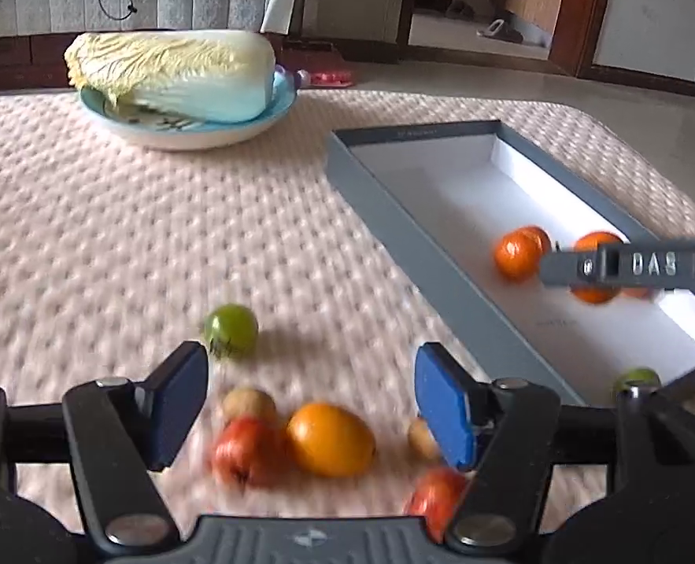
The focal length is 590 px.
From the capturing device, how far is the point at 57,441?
0.09 m

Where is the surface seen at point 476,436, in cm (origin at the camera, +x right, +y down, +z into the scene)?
(2.4, 2.9, 10.5)

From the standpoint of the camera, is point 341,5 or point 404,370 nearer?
point 404,370

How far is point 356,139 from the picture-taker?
459 millimetres

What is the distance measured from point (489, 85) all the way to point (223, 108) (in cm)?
208.0

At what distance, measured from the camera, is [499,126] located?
0.51m

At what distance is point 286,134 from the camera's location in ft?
1.73

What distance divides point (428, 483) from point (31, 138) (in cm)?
44.3

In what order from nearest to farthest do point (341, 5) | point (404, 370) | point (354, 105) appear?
point (404, 370) < point (354, 105) < point (341, 5)

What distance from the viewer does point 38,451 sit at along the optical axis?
0.286 ft

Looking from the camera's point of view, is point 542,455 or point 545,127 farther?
point 545,127

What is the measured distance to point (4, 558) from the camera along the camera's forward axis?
2.04 inches

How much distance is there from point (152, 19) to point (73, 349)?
63.96 inches

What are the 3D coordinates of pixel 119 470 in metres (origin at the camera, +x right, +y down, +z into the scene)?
(-0.030, 0.026, 0.072)

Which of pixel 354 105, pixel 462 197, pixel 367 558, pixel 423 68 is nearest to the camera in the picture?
pixel 367 558

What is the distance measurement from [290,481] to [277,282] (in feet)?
0.47

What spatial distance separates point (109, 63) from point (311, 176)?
213 millimetres

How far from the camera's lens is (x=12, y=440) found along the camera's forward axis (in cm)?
8.4

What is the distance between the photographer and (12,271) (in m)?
0.33

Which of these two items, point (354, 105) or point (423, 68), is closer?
point (354, 105)

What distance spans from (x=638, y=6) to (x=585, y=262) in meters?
2.83

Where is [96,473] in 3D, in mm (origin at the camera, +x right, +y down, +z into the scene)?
(-33, 26, 70)

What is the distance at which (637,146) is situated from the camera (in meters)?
2.05
